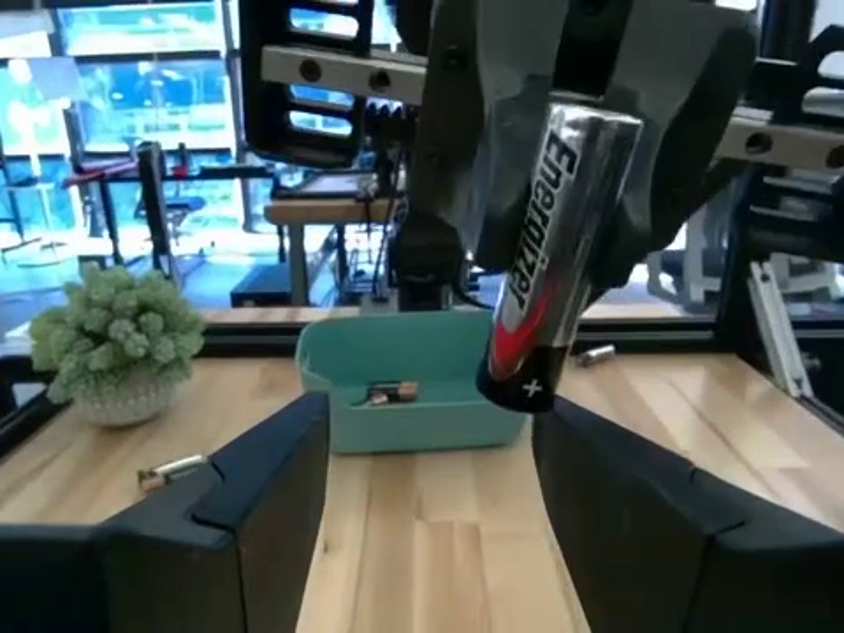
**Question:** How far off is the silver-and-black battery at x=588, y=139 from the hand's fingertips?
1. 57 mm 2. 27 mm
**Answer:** 1. 57 mm

